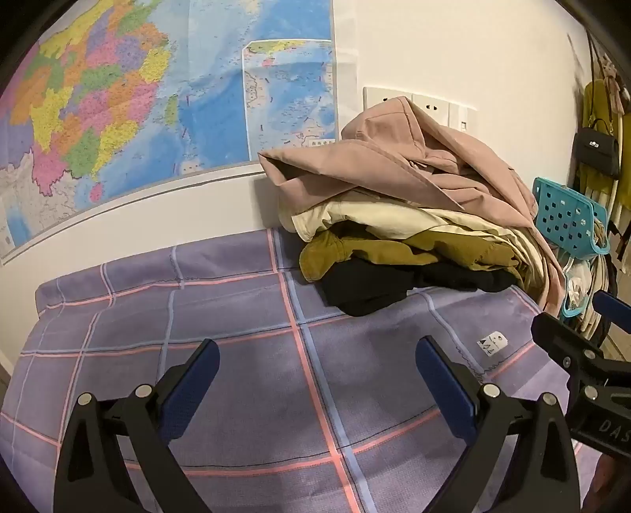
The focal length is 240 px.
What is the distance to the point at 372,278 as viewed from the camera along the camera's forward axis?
251 millimetres

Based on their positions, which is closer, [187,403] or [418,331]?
[187,403]

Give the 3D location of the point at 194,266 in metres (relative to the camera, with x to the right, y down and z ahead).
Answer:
(-0.178, -0.001, 0.321)

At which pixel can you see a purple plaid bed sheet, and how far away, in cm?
[237, 316], 25.6 cm

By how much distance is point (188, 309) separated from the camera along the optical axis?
264mm

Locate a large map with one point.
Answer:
(118, 98)

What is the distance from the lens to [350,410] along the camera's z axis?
0.547ft

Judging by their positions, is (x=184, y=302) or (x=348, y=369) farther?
(x=184, y=302)

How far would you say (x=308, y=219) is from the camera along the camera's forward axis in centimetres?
26.3

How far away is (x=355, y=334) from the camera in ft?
0.755

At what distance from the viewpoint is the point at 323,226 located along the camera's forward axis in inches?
10.38

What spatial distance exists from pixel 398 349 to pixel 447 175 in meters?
0.205

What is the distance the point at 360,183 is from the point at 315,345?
0.159 meters

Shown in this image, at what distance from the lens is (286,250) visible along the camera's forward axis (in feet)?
1.101

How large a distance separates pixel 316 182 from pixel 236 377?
20.4cm

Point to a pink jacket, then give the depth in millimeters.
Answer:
[398, 161], 200 millimeters

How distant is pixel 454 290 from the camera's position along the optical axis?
10.67 inches

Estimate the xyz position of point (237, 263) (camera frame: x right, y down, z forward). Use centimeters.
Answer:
(-11.2, -0.7, 33.2)

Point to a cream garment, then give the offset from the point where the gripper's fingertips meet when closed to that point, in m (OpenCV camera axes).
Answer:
(379, 220), offset (0.066, -0.084, 0.114)

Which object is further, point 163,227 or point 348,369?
point 163,227

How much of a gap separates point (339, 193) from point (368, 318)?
0.442 ft
